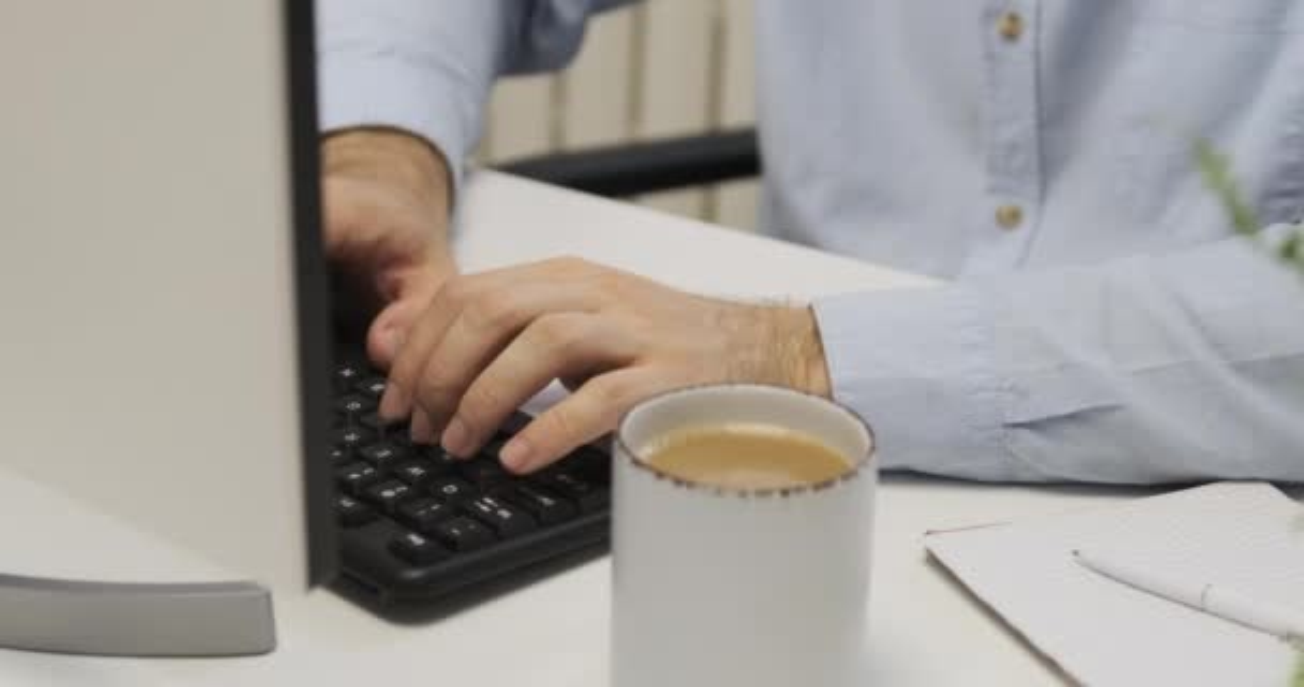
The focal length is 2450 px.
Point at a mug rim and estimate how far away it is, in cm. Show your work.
Position in the image: (747, 490)
Opposite edges: (612, 439), (876, 449)
Size in the image = √((876 − 612)² + (449 − 439)²) = 264 px
Physical size ≈ 8.5 cm
Distance from the camera = focal length × physical size ÷ size in the image = 2450 × 8.5 ÷ 264 = 78.9 cm
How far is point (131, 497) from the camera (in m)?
0.774
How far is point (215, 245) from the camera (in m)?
0.707
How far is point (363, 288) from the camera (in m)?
1.112
